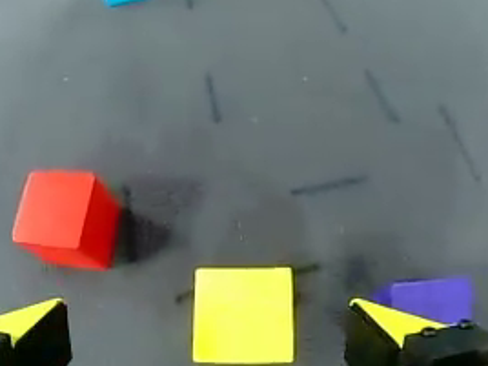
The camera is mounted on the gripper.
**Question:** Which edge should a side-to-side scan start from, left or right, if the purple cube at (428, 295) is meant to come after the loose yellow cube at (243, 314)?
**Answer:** left

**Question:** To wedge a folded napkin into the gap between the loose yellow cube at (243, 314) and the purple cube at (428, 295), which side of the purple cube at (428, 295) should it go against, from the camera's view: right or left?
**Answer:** left

